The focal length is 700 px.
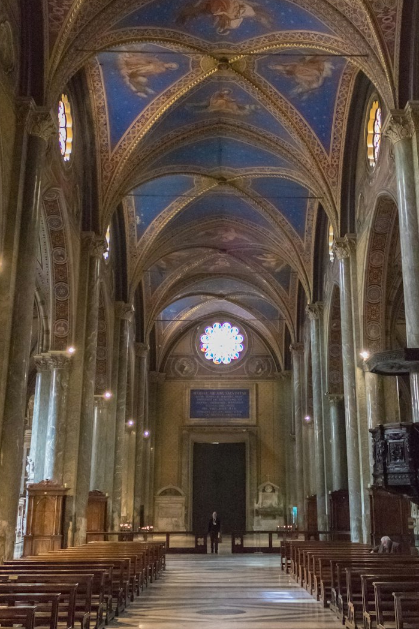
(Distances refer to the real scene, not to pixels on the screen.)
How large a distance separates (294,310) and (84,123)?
15857mm

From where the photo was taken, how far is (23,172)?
14017 millimetres

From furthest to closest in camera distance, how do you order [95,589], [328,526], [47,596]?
1. [328,526]
2. [95,589]
3. [47,596]

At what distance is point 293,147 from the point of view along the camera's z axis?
71.4ft

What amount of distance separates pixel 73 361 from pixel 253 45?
9.83 metres

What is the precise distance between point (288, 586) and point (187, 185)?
15.4m

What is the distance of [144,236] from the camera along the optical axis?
2715cm

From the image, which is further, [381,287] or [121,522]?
[121,522]

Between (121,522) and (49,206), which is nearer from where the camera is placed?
(49,206)

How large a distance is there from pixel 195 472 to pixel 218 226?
54.8ft

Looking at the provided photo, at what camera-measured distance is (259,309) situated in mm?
39092

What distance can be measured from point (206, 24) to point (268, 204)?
9372mm

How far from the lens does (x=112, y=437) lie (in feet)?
84.7

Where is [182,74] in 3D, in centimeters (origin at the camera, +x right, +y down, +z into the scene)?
(-77, -681, 1975)

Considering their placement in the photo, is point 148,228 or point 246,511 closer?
point 148,228

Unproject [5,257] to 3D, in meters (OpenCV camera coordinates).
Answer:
(-3.87, -1.09, 13.48)

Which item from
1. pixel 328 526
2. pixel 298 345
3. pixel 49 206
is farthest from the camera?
pixel 298 345

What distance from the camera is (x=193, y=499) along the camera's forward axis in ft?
131

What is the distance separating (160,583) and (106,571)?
633cm

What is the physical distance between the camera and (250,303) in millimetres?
38945

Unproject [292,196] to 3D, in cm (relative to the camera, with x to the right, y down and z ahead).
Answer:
(296, -417, 2470)

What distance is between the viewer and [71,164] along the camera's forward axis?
19.4 meters

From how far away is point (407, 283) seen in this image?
13903 mm
